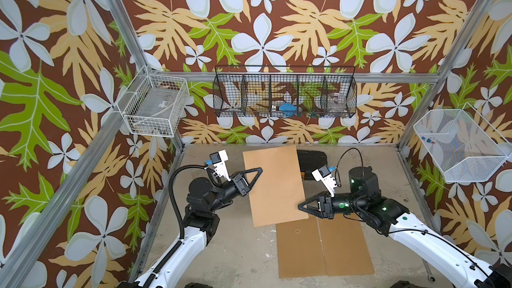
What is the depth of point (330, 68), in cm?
94.0
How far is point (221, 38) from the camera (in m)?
0.85
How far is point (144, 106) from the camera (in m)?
0.87
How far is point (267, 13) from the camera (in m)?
0.78
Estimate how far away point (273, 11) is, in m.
0.78
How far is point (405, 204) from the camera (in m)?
1.02
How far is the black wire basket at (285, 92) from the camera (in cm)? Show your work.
True span ≈ 21.0 cm
Edge pixels: (285, 66), (285, 117)
Apparent span = 117 − 66 = 51 px
Focal length ≈ 230 px
Depth = focal length × true span / apparent span = 230 × 21.0 / 51 = 94.7 cm
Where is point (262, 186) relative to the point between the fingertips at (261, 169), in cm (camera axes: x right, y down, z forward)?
0.5, 5.2, 0.2
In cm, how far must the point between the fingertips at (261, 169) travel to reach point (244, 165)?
5.4
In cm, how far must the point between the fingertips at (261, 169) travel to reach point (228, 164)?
10.4
